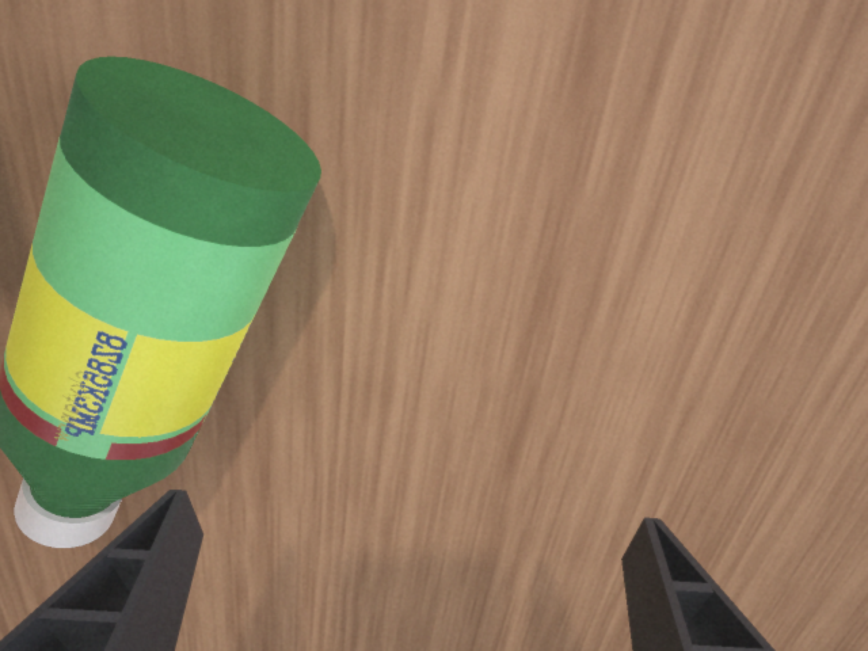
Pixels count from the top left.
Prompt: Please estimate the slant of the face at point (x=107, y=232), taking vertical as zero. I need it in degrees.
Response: 77

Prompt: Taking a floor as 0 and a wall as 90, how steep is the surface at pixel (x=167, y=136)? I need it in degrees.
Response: 90

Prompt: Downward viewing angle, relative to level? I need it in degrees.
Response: 58

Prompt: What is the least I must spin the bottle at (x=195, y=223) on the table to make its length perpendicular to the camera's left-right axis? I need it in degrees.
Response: 29

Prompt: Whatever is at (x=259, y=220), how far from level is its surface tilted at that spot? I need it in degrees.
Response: 47

